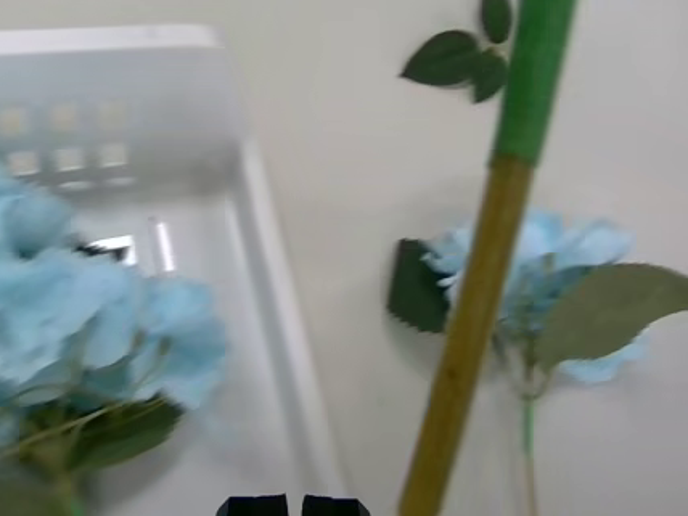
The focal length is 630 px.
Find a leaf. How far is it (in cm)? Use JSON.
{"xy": [454, 57], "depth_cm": 51.4}
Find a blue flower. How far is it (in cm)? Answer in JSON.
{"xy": [547, 259], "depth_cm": 36.8}
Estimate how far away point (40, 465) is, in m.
0.28
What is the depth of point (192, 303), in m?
0.30
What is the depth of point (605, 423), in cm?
42.0
